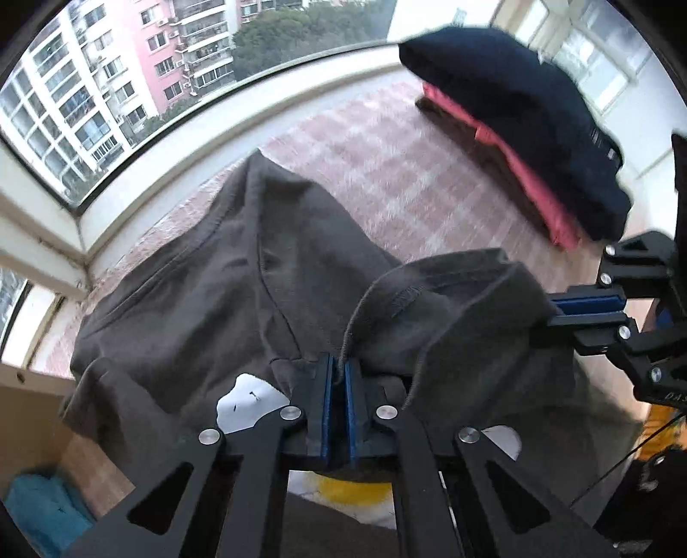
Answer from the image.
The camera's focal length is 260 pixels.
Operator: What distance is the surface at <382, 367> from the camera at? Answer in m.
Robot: 0.119m.
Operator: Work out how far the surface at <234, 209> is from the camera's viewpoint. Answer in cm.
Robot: Depth: 16.2cm.
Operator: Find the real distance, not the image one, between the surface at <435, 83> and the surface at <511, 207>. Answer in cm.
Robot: Around 13.5cm.
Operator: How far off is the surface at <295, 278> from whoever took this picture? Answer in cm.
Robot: Roughly 14.8cm from the viewpoint.
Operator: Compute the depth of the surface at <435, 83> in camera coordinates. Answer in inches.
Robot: Its depth is about 6.4in.
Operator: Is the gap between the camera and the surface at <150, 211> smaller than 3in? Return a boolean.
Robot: False
